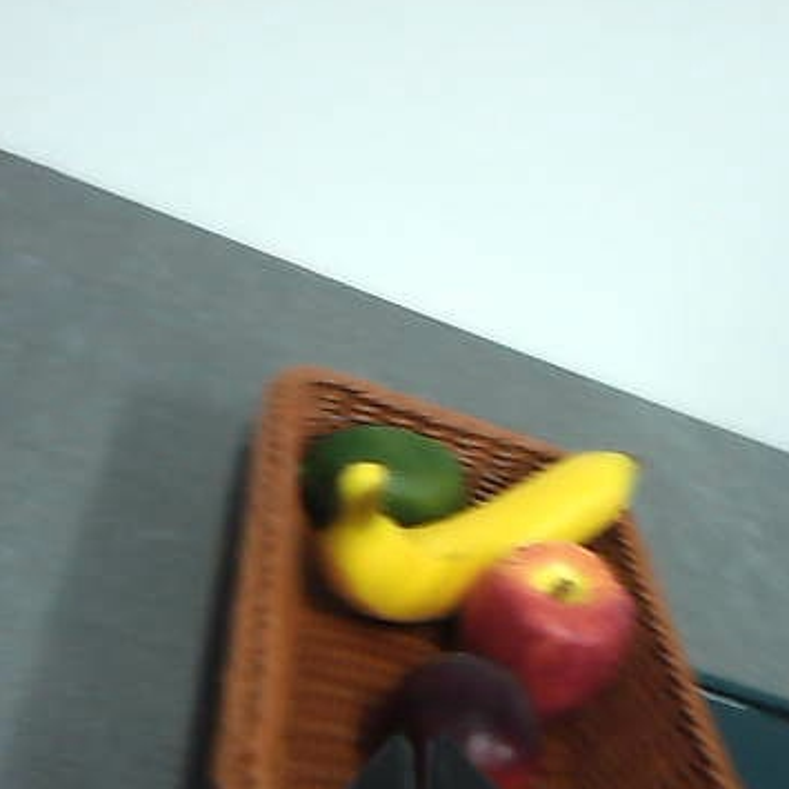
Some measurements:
Q: Would a line sliding down from the top of the photo reach the red apple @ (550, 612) before the green fruit @ (427, 490)?
Options: no | yes
A: no
Q: To bring the green fruit @ (427, 490) horizontally closer to the red apple, is moving it rightward in the image the wrong way?
Options: yes | no
A: no
Q: If x runs from the photo's left edge rightward, is the green fruit @ (427, 490)'s x minus the red apple's x positive?
Options: no | yes
A: no
Q: Treating the picture as a map oriented with south at the top, which is further south: the green fruit @ (427, 490) or the red apple?
Options: the green fruit | the red apple
A: the green fruit
